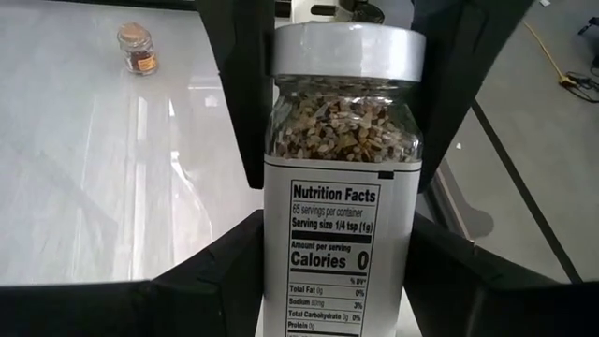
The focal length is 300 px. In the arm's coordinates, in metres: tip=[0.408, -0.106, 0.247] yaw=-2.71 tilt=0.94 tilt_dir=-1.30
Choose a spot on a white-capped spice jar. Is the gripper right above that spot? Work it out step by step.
White-capped spice jar: at (342, 140)
Going straight down, the gripper lands at: (335, 221)
Offset right in the image ~ -0.010 m, ignoring height (the point only appears right of the landing spot because of the viewpoint)
Offset up in the image ~ 0.005 m
Image right, in the arm's axes = (cos(yaw), sin(yaw)) = (cos(-2.71), sin(-2.71)) = (-0.908, -0.418)
Image up, in the arm's axes = (-sin(yaw), cos(yaw)) = (0.418, -0.908)
Move = offset right * image right + offset up * image up = -0.010 * (-0.908, -0.418) + 0.005 * (0.418, -0.908) = (0.011, 0.000) m
Goal = tip + move = (0.408, -0.106) + (0.011, 0.000) = (0.419, -0.106) m
Distance to move = sqrt(0.011**2 + 0.000**2) = 0.011 m
Lined up (within 0.02 m)? 0.011 < 0.02, so yes
